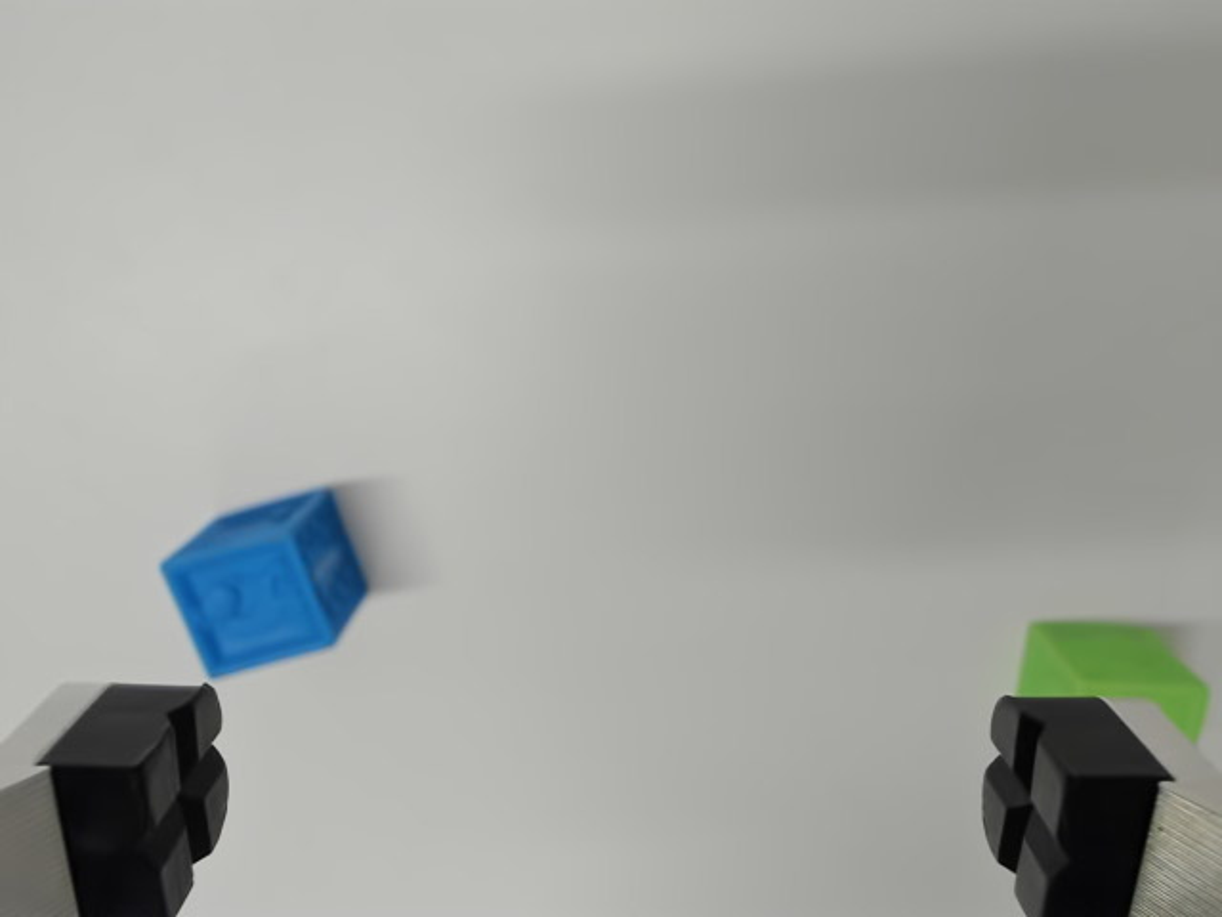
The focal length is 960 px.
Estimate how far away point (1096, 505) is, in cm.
42.1
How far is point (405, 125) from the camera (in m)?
0.381
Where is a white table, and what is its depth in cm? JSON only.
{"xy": [726, 383], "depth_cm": 40.8}
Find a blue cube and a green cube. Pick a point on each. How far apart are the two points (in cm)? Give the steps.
Blue cube: at (268, 583), depth ≈ 38.7 cm
Green cube: at (1108, 671), depth ≈ 39.1 cm
Gap across the image ≈ 33.8 cm
Depth gap = 39.1 - 38.7 = 0.4 cm
Total distance = sqrt(gap across the image^2 + depth gap^2) = sqrt(33.8^2 + 0.4^2) = 33.8 cm
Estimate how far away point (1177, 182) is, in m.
0.383
